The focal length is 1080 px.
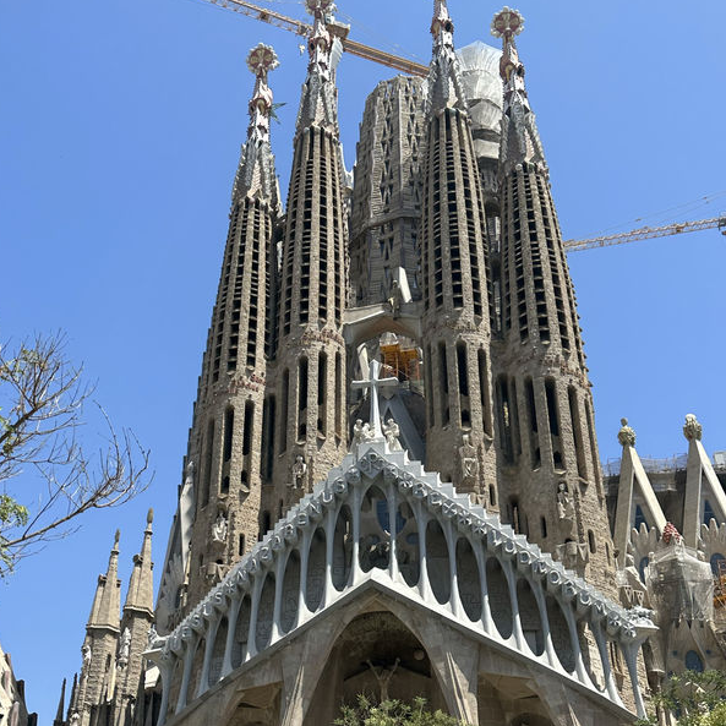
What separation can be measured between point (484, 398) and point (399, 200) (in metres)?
18.5

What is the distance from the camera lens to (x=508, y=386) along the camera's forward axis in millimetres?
34596

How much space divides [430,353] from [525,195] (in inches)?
281

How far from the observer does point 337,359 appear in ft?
117

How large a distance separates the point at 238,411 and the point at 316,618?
377 inches

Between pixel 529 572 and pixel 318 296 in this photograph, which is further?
pixel 318 296

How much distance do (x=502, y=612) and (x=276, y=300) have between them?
15355mm

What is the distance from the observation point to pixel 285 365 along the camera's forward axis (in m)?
35.3

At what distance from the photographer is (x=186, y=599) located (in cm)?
3161

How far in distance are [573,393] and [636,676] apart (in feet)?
30.3

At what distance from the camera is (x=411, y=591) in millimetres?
26379

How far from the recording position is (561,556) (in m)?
29.7

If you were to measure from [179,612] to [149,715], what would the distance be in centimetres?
297

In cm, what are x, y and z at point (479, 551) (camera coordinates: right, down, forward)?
(295, 478, 2736)

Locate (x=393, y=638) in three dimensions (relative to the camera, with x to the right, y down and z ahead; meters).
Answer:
(0.81, 7.29, 28.55)

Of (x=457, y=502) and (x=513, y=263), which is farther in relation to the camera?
(x=513, y=263)

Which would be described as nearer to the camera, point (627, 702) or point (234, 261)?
point (627, 702)

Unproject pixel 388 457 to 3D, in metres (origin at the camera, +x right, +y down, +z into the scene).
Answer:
(0.68, 2.49, 28.48)

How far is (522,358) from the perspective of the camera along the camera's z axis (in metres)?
34.2

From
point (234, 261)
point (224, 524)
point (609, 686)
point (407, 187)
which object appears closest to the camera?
point (609, 686)

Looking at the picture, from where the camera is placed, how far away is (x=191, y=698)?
2734 cm

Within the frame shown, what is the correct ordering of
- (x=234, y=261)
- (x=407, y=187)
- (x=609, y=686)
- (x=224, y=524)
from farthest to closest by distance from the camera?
(x=407, y=187) → (x=234, y=261) → (x=224, y=524) → (x=609, y=686)

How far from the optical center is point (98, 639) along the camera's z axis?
1533 inches
